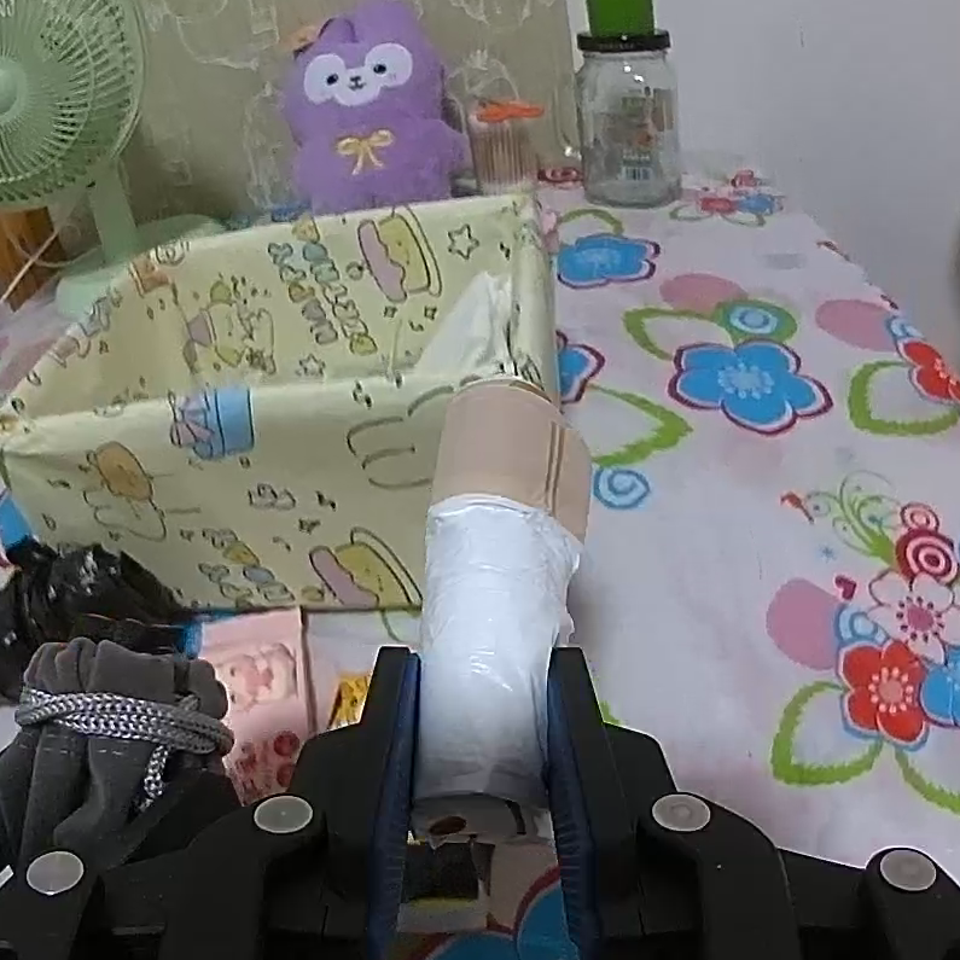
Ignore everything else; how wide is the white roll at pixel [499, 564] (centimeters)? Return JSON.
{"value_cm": 2.2}
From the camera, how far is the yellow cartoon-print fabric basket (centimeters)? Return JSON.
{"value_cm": 21.2}
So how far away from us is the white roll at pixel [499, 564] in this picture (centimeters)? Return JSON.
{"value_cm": 12.9}
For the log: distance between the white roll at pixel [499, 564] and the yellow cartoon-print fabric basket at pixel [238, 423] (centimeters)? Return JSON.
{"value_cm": 11.6}
